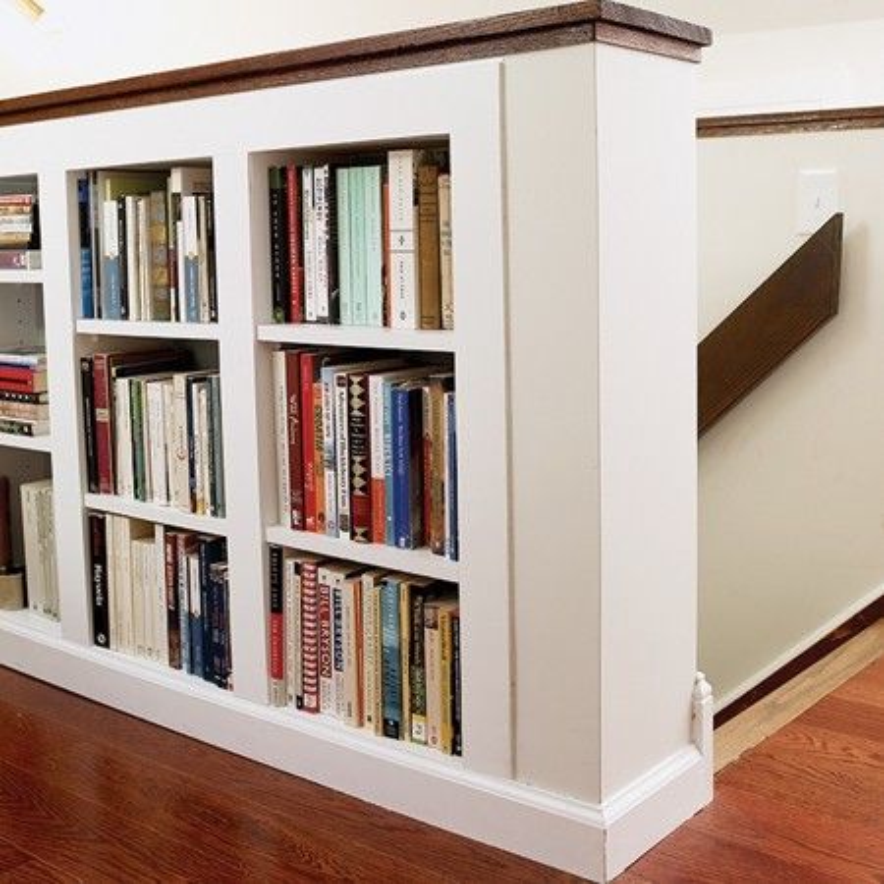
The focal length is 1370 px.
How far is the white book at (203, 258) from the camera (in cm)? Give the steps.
Endpoints: (203, 196), (205, 321)
Actual size ≈ 19.4 cm
Size in the image = √((205 − 203)² + (321 − 196)²) = 125 px
Depth = focal length × actual size ÷ size in the image = 1370 × 19.4 ÷ 125 = 212.6 cm
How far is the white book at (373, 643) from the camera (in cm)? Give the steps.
Endpoints: (372, 571), (371, 731)
Actual size ≈ 23.0 cm
Size in the image = √((372 − 371)² + (731 − 571)²) = 160 px
Depth = focal length × actual size ÷ size in the image = 1370 × 23.0 ÷ 160 = 196.9 cm
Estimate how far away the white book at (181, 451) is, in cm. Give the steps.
Endpoints: (180, 374), (179, 508)
Actual size ≈ 21.8 cm
Size in the image = √((180 − 179)² + (508 − 374)²) = 134 px
Depth = focal length × actual size ÷ size in the image = 1370 × 21.8 ÷ 134 = 222.9 cm
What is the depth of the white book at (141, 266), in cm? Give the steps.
Endpoints: (138, 197), (139, 320)
Actual size ≈ 20.1 cm
Size in the image = √((139 − 138)² + (320 − 197)²) = 123 px
Depth = focal length × actual size ÷ size in the image = 1370 × 20.1 ÷ 123 = 223.9 cm
